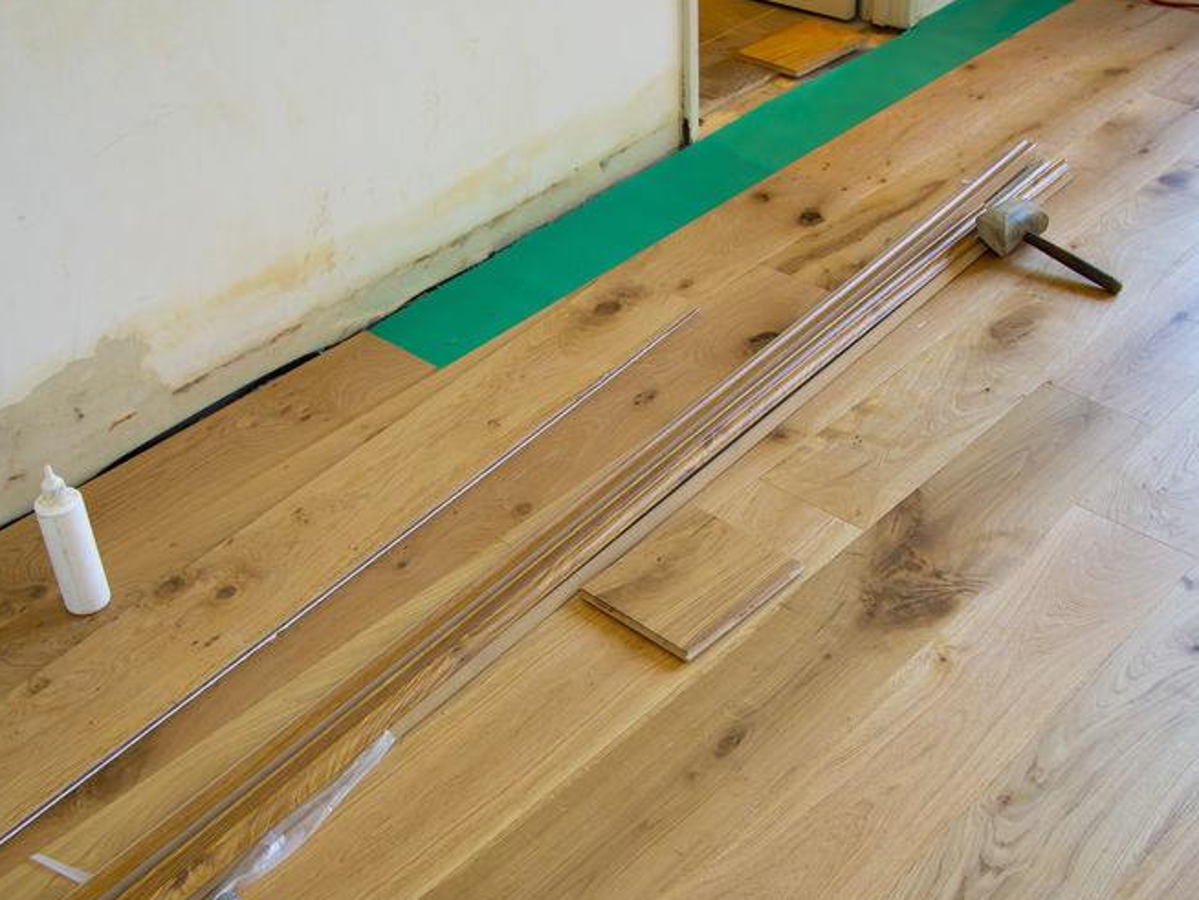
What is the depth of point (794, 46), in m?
4.004
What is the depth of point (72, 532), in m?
2.312
